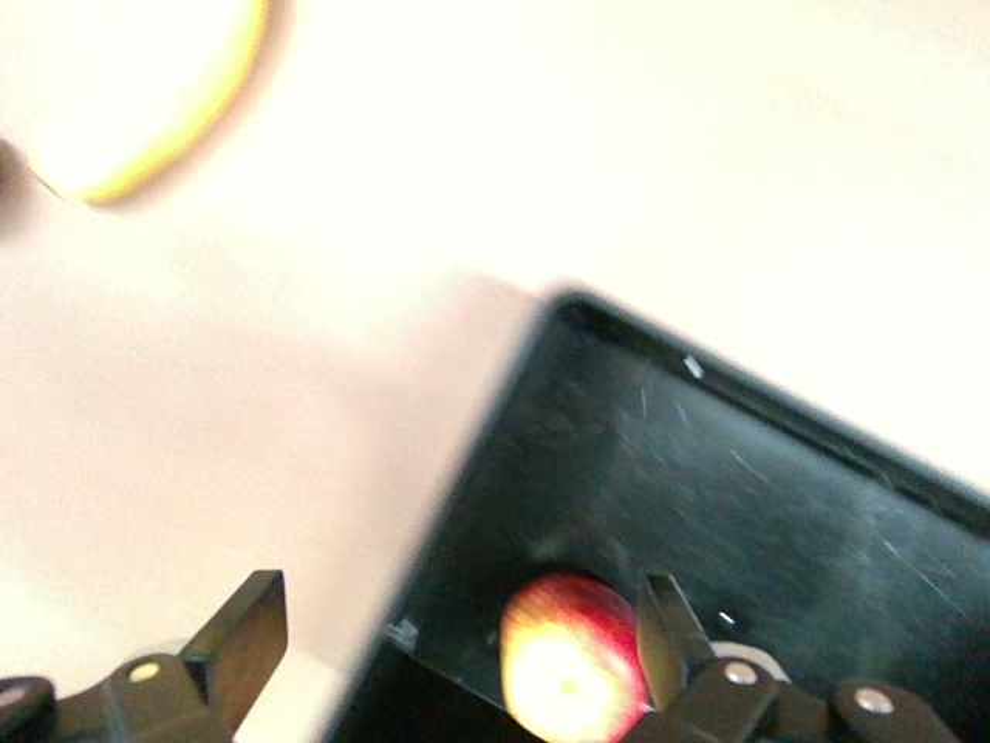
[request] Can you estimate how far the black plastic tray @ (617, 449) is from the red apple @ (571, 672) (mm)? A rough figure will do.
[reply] approx. 110 millimeters
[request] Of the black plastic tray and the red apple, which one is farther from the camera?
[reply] the black plastic tray
